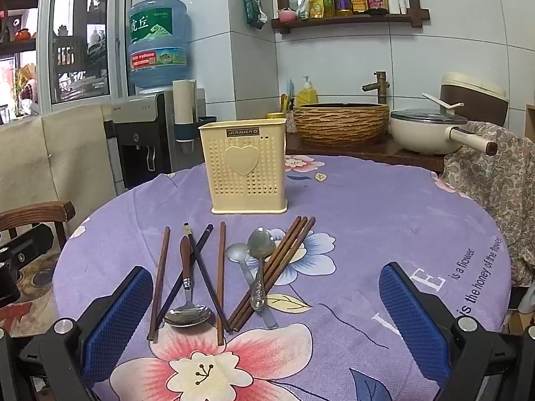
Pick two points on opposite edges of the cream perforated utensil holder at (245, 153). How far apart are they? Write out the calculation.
Actual size ~ 13.1 cm
Opposite edges: (206, 166), (284, 166)
Apparent size = 284 - 206 = 78 px
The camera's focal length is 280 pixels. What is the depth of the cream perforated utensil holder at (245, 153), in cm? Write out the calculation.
Distance = focal length * actual size / apparent size = 280 * 13.1 / 78 = 47.0 cm
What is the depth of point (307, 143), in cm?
107.6
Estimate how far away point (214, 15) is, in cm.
104.1
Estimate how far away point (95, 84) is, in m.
1.102
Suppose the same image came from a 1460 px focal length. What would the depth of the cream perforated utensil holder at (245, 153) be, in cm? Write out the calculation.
Distance = focal length * actual size / apparent size = 1460 * 13.1 / 78 = 245.2 cm
